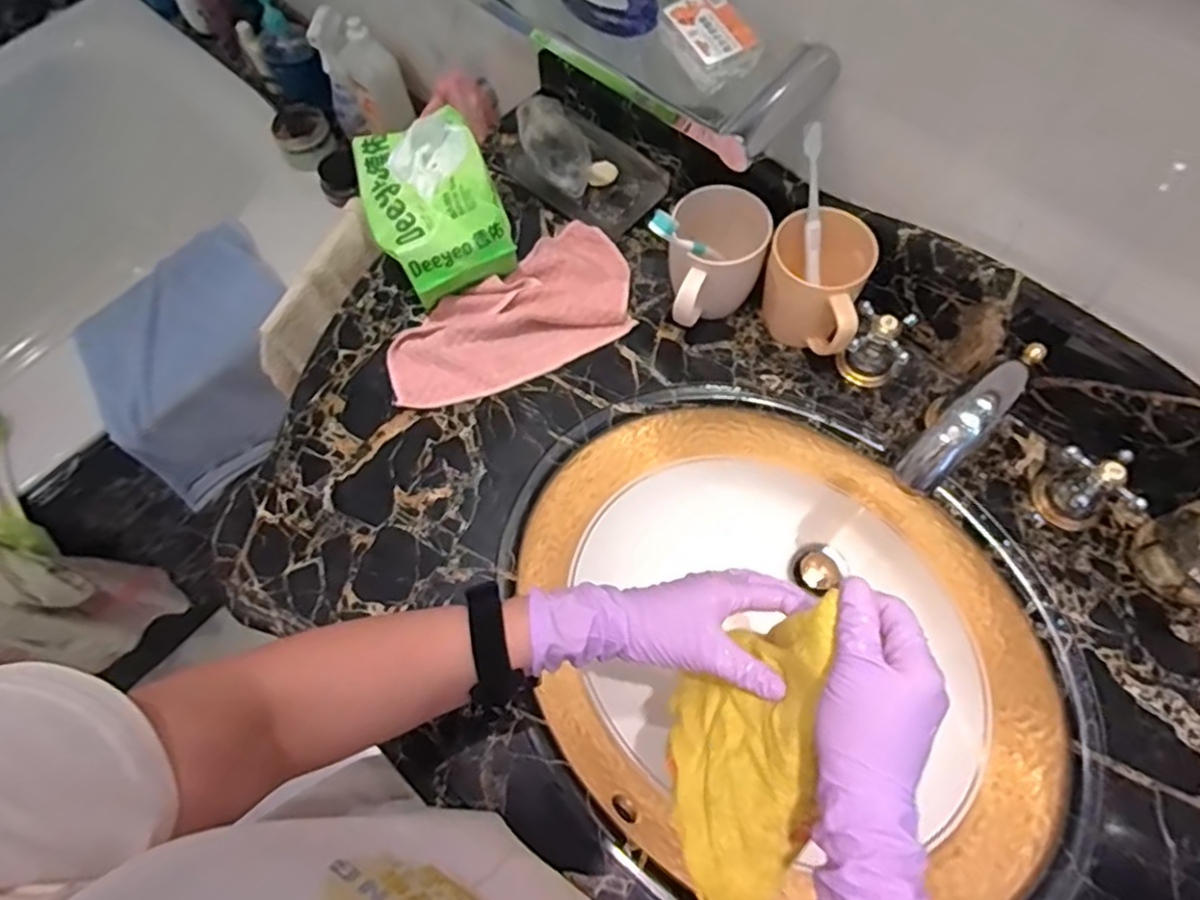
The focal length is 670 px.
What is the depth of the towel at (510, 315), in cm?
65.1
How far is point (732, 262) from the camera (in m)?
0.577
